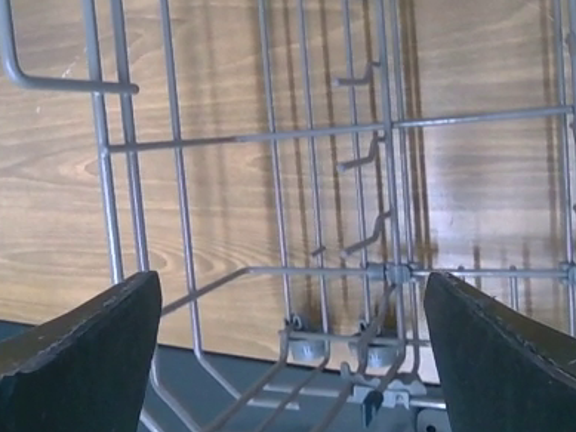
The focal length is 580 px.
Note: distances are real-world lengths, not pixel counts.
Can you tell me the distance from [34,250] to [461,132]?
37.0 centimetres

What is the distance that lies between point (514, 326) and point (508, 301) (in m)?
0.263

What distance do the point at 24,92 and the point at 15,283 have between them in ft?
0.559

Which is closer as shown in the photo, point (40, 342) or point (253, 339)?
point (40, 342)

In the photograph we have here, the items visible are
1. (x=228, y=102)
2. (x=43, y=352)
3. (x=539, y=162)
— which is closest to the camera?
(x=43, y=352)

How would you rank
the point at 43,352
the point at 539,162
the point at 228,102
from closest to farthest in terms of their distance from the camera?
the point at 43,352 → the point at 539,162 → the point at 228,102

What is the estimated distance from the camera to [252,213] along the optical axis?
416mm

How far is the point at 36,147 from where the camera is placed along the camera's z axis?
1.594 feet

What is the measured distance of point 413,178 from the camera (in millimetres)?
368

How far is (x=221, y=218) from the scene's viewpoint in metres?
0.427

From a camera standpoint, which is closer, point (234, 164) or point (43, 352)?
point (43, 352)

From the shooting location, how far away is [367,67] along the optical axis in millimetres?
346

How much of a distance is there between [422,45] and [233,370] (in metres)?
0.270

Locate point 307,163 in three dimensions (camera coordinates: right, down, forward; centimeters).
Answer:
(1.2, -3.5, 39.5)

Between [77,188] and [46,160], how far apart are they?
0.130 feet

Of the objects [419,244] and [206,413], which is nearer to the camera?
[419,244]

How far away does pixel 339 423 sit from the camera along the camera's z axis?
0.410 metres

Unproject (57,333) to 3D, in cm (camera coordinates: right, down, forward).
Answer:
(-4.2, 2.2, 10.4)

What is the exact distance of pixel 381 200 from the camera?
37.9cm

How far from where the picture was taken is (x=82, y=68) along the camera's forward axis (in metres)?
0.456

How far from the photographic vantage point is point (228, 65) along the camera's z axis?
16.03 inches

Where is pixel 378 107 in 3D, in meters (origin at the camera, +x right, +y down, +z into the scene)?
(0.058, -0.069, 0.370)

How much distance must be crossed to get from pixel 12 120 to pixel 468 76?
14.86 inches
